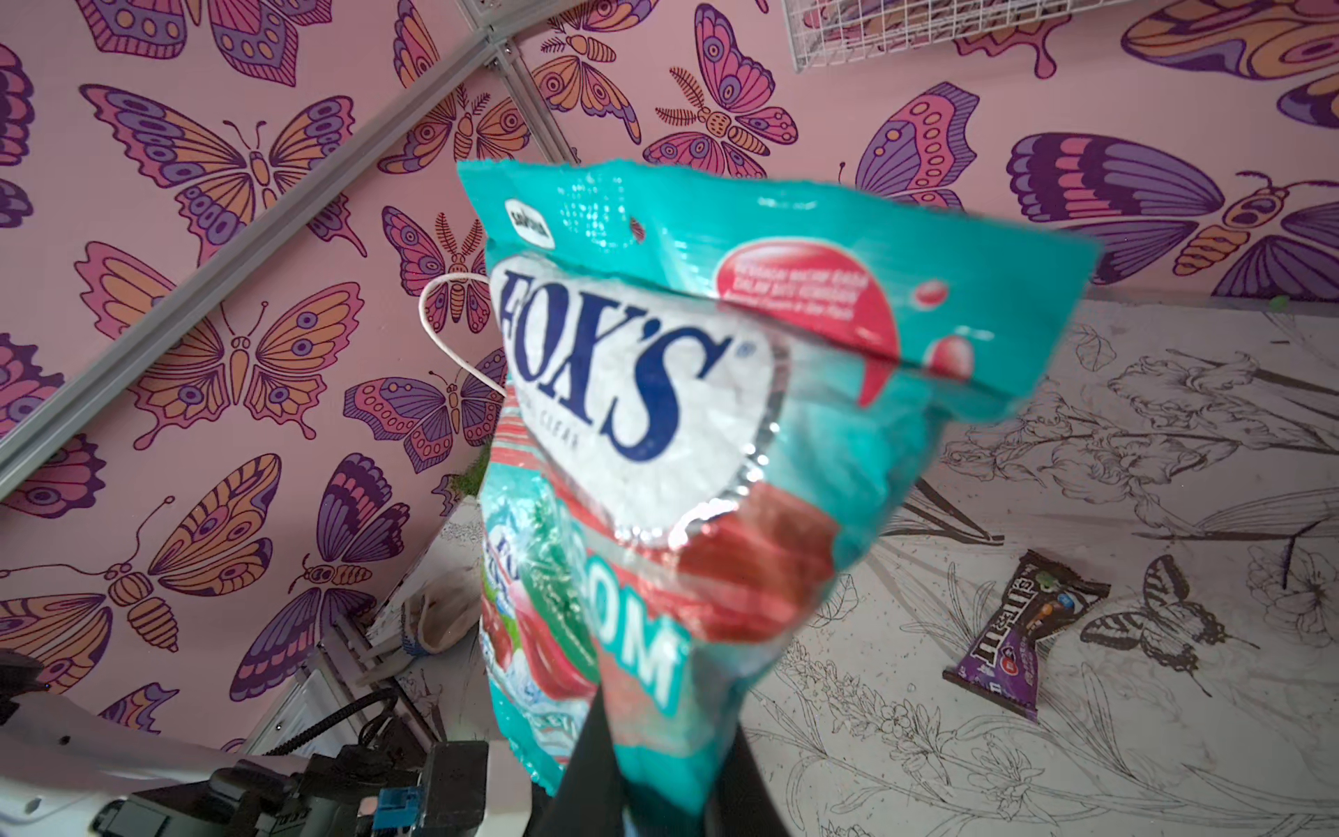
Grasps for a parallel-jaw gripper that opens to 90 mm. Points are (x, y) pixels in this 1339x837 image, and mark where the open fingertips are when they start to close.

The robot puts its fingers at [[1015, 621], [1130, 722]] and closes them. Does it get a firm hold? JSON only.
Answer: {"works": false, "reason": "finger_hits_object"}

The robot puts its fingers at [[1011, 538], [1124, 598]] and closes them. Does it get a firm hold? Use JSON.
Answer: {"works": false, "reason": "slips"}

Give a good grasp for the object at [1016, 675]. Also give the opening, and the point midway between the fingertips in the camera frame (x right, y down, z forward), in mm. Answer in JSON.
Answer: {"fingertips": [[976, 567], [1097, 659]], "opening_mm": 86, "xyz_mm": [291, 144, 364]}

